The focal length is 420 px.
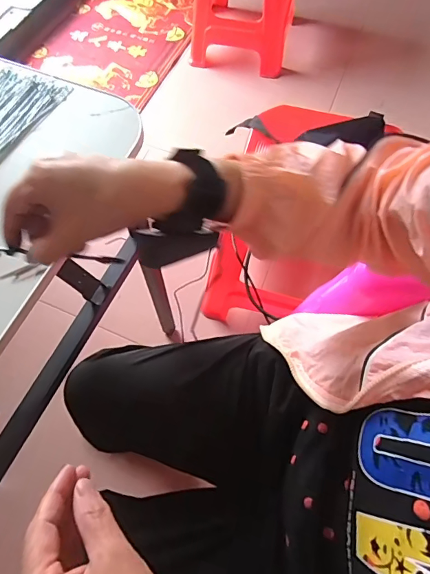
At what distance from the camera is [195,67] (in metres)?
1.490

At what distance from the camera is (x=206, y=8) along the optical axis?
4.295 ft

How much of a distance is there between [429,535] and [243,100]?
1.573 meters

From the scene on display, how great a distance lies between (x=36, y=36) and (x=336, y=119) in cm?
138.8

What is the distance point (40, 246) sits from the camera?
0.293 metres

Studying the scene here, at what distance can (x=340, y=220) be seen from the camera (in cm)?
35.3

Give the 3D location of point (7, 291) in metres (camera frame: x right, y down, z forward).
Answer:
(-0.182, 0.002, 0.363)

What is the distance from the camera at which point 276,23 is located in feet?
4.396

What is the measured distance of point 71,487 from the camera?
0.295m

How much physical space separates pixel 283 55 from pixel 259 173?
139.0 centimetres

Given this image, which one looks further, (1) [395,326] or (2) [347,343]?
(2) [347,343]

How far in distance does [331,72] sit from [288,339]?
1.423 m

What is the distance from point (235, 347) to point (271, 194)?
0.240 metres

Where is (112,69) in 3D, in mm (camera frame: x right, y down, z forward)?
(-394, -837, 1486)

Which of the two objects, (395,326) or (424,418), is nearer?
(424,418)

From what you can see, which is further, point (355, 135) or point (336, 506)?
point (355, 135)

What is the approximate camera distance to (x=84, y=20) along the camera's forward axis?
1.611 metres

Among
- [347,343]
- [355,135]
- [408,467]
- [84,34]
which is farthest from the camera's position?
[84,34]

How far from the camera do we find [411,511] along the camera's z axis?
259mm

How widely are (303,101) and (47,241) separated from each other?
5.124ft

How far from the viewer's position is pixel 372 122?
701 mm

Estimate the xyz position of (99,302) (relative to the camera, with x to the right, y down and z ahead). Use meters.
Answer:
(-0.165, 0.018, 0.597)

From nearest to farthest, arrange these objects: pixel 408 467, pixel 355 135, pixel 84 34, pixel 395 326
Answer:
pixel 408 467 < pixel 395 326 < pixel 355 135 < pixel 84 34
